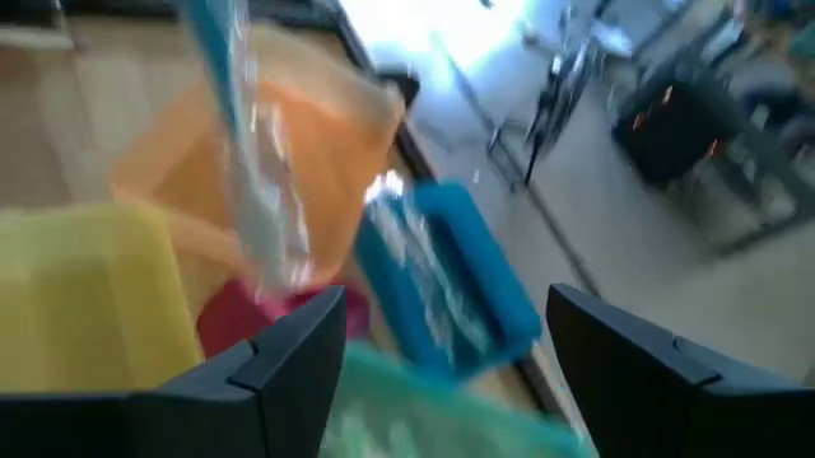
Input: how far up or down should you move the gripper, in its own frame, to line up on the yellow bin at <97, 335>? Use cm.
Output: Down 12.0 cm.
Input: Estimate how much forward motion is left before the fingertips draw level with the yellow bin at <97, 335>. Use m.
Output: About 0.152 m.
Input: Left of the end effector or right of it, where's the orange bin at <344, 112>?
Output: Left.
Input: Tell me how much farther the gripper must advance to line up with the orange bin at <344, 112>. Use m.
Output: About 0.423 m.
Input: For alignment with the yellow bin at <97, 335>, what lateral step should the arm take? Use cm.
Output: Left 24.1 cm.
